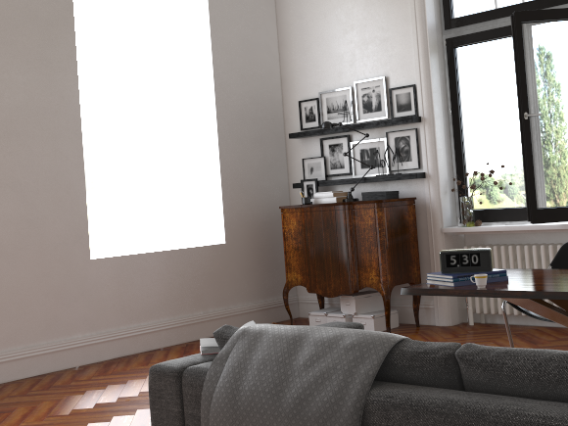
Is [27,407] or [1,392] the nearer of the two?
[27,407]

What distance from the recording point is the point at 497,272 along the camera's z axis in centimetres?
481

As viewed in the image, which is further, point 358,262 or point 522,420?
point 358,262

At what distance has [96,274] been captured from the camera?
24.4 feet

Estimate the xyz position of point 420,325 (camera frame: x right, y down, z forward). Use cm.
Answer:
(127, 105, 831)

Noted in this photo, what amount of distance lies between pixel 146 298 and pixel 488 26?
397 centimetres

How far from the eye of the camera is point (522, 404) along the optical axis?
255 centimetres

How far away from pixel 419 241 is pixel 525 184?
53.2 inches

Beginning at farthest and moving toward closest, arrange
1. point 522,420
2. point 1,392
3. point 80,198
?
point 80,198 → point 1,392 → point 522,420

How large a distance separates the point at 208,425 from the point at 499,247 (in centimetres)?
522

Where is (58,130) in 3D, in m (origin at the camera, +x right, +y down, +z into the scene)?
(-1.90, -0.69, 7.19)

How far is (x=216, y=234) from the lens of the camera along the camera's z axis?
28.5ft

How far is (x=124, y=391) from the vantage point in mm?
6146

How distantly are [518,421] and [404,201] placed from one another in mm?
5666

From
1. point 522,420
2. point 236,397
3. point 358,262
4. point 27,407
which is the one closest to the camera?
point 522,420

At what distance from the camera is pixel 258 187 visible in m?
8.99

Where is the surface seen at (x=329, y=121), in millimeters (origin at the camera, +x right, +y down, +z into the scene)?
(439, -886, 8458)

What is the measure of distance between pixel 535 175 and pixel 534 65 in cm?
91

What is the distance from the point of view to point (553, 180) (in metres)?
7.29

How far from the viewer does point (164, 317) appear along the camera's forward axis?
7975 mm

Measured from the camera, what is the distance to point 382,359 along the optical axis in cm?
292

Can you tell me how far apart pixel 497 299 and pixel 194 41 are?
151 inches
